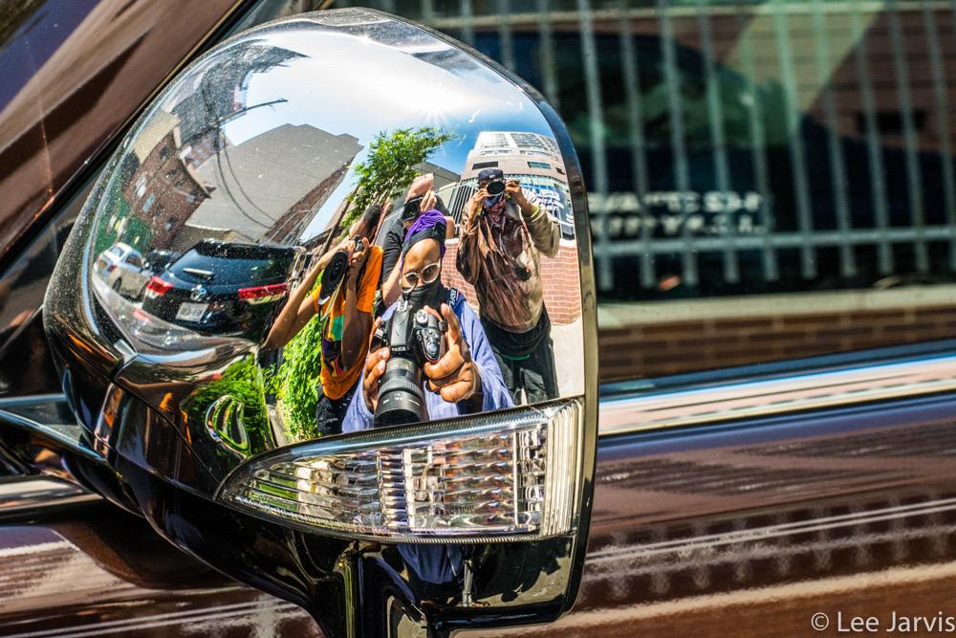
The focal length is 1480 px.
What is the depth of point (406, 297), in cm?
61.4
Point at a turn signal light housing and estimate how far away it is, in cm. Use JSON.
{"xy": [427, 480], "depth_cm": 65.0}
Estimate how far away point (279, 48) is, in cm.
67.1
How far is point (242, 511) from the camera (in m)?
0.68
